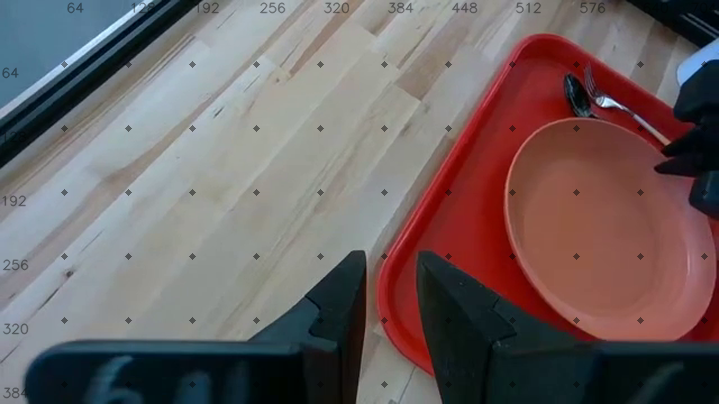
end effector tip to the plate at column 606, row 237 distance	41 cm
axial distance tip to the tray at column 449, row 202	28 cm
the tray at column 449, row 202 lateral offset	8 cm to the right
